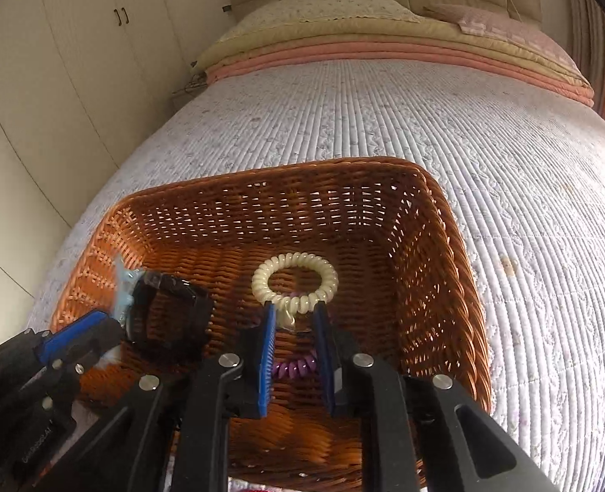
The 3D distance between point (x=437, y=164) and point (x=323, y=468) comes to 30.0 cm.
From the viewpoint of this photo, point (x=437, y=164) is 26.3 cm away.
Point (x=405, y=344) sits 13.8 cm from the camera.
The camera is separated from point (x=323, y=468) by 6.9 cm.
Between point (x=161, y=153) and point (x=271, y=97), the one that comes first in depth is point (x=161, y=153).
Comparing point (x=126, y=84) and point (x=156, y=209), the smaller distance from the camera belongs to point (x=156, y=209).
